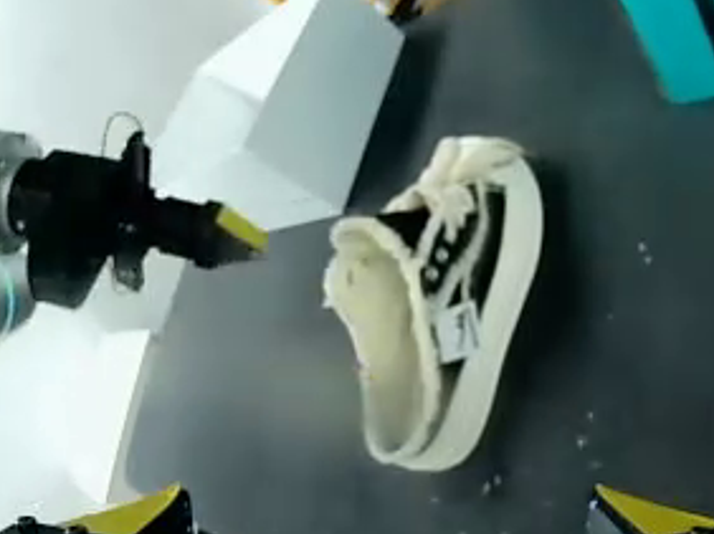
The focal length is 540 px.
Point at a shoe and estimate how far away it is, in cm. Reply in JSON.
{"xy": [426, 282], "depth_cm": 33.0}
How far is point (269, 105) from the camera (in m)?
0.512
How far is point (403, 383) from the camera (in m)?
0.378
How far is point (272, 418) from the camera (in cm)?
52.8
